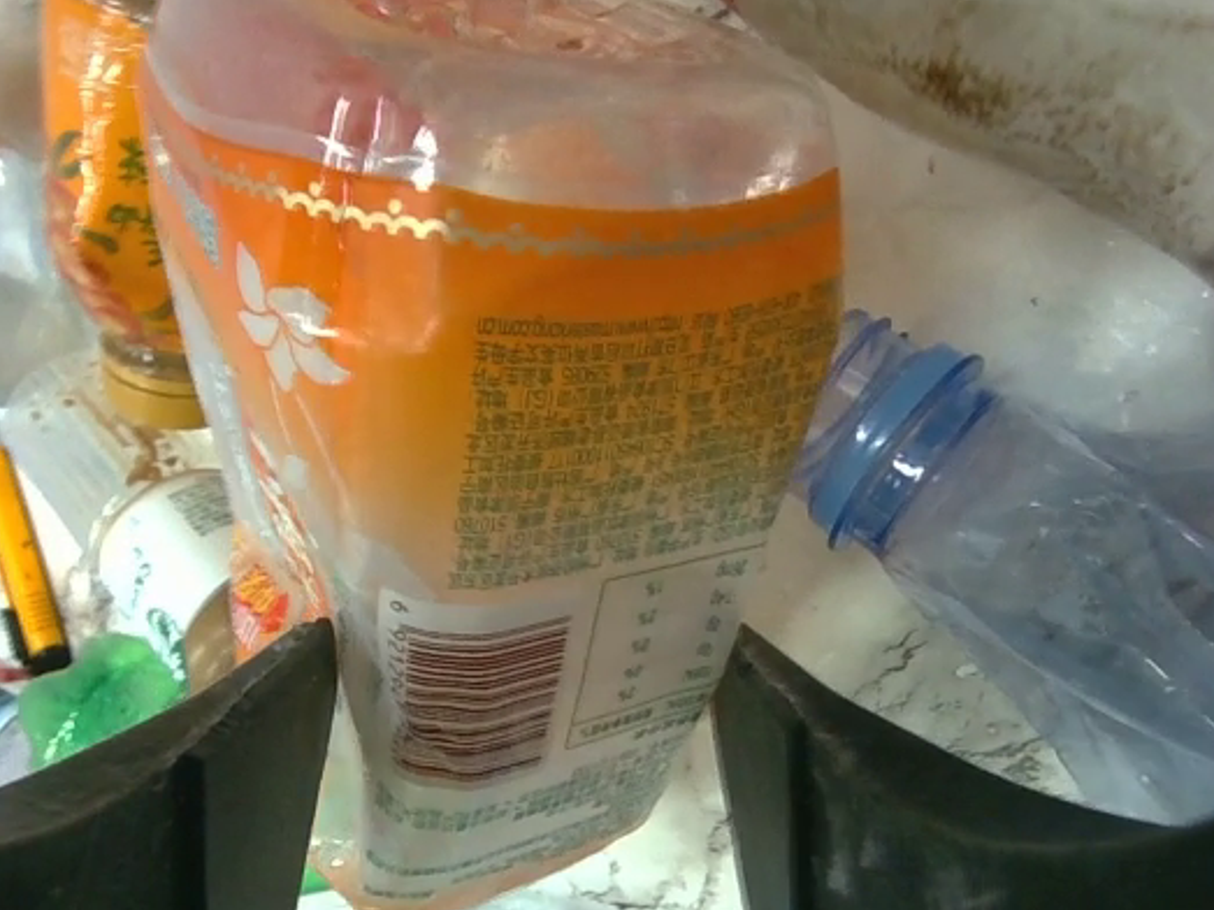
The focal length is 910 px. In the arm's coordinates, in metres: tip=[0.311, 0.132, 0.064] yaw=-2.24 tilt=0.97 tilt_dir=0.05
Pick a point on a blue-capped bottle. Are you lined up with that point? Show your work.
Blue-capped bottle: pixel (1122, 590)
Where the gripper would land, going straight down: (710, 585)
Offset right in the picture ≈ 0.073 m
Offset up in the picture ≈ 0.011 m
Picture right, in the arm's axes = (cos(yaw), sin(yaw)) = (cos(-2.24), sin(-2.24)) = (-0.620, -0.784)
Picture up, in the arm's axes = (-sin(yaw), cos(yaw)) = (0.784, -0.620)
Move = offset right × picture right + offset up × picture up = 0.073 × (-0.620, -0.784) + 0.011 × (0.784, -0.620) = (-0.037, -0.064) m
Target = tip + move = (0.311, 0.132) + (-0.037, -0.064) = (0.274, 0.068) m
Distance to move = √((-0.037)² + (-0.064)²) = 0.074 m
Lined up (within 0.02 m)? 0.074 ≥ 0.02, so no
